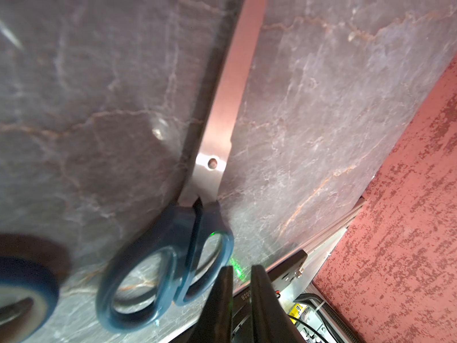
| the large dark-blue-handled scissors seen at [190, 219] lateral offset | left: 2.1 centimeters |
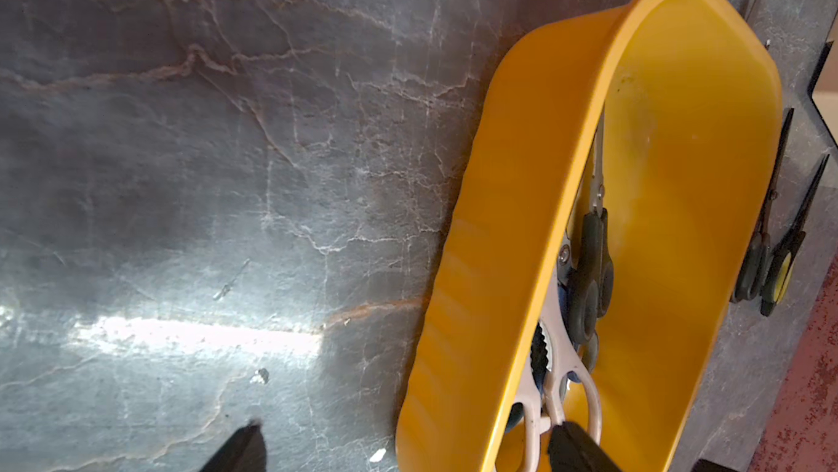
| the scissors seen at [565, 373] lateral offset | right: 9.3 centimeters |
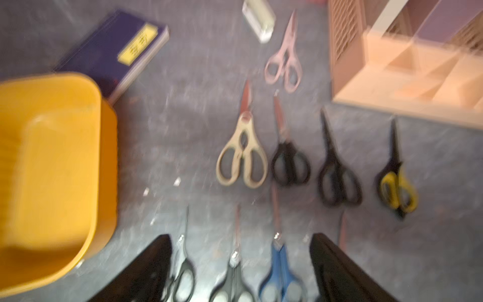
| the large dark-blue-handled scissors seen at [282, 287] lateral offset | right: 6.2 centimeters |
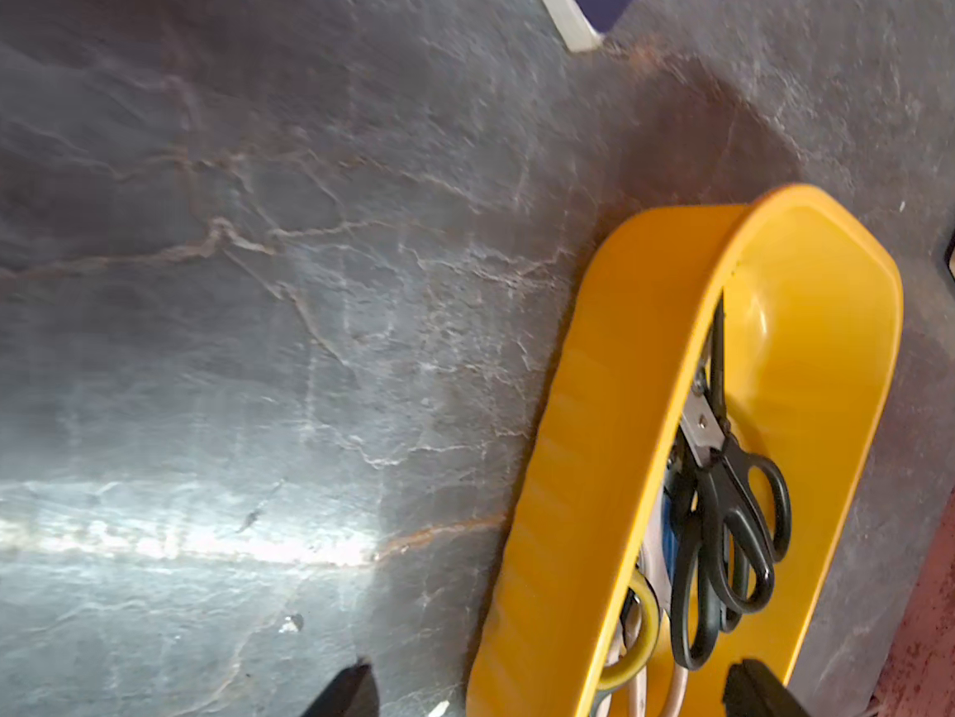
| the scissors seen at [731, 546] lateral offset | right: 8.4 centimeters |
